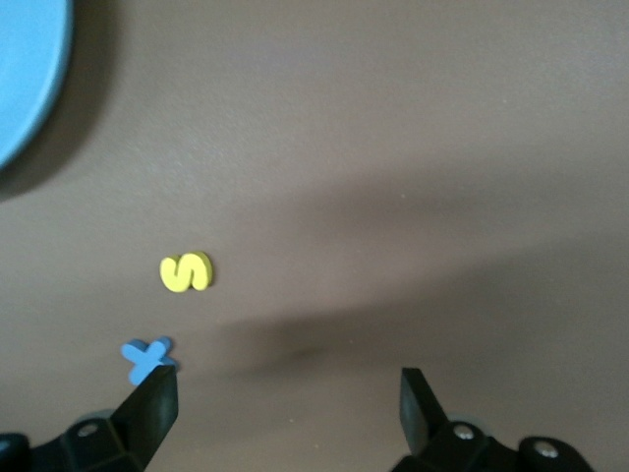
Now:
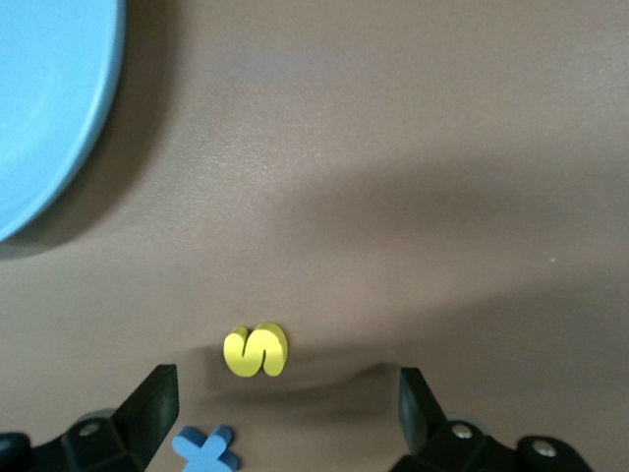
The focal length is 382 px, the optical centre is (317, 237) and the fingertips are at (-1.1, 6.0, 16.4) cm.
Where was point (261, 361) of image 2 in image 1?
[190, 278]
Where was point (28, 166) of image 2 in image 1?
out of view
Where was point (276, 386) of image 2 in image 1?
[204, 301]
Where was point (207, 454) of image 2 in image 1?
[150, 358]
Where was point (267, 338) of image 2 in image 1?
[194, 261]
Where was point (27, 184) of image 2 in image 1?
out of view
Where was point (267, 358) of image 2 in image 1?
[195, 276]
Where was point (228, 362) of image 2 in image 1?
[164, 280]
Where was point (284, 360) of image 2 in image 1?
[209, 278]
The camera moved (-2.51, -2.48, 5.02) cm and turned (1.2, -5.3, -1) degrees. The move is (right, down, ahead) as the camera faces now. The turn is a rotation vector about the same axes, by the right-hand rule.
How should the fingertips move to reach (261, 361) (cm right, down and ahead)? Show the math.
Same point in image 1: (190, 278)
Lens distortion: small
With the camera's turn undone = (190, 278) rotated by (-1.2, 5.3, 1) degrees = (227, 283)
Parallax in y = 283 - 361 = -78 px
Pixels from centre = 283 - 237 = 46 px
Depth = (focal length * move down - pixels from centre * move ahead) / parallax = (382 * (-2.48) - 46 * 5.02) / (-78) = (-947.36 - 230.92) / (-78) = -1178.28 / (-78) = 15.1 cm
Right of the camera = (x - centre x) * depth / focal length = (261 - 317) * 15.1 / 382 = -2.2 cm
Down from the camera = (y - centre y) * depth / focal length = (361 - 237) * 15.1 / 382 = 4.9 cm
From the fingertips = (right, down, depth) - fingertips = (-2.2, 4.9, 15.1) - (-1.1, 6.0, 16.4) = (-1.1, -1.1, -1.3) cm
Between the fingers? maybe
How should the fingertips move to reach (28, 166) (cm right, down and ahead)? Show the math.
Same point in image 1: out of view, so can't triangulate
Estimated depth ≈ 14.9 cm
Right of the camera = (x - centre x) * depth / focal length = (28 - 317) * 14.9 / 382 = -11.3 cm
Down from the camera = (y - centre y) * depth / focal length = (166 - 237) * 14.9 / 382 = -2.8 cm
From the fingertips = (right, down, depth) - fingertips = (-11.3, -2.8, 14.9) - (-1.1, 6.0, 16.4) = (-10.2, -8.8, -1.5) cm
Between the fingers? no
